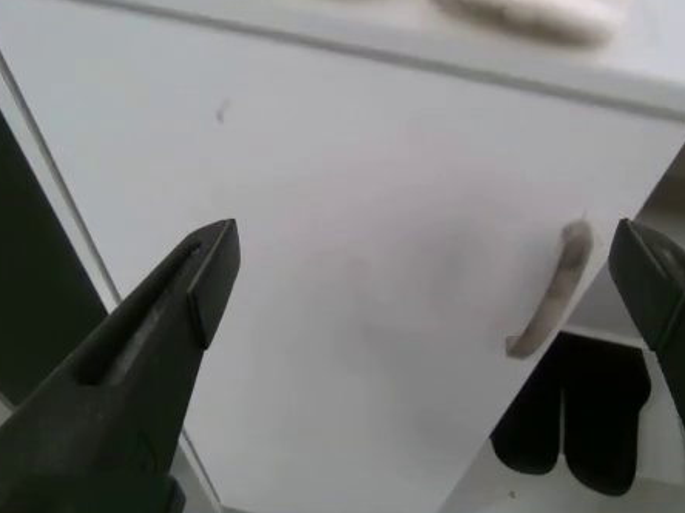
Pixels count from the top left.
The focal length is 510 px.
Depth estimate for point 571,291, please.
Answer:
253 millimeters.
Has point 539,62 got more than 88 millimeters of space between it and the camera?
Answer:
Yes.
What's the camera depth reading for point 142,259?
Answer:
340 millimeters.
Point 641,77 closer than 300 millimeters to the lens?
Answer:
Yes.
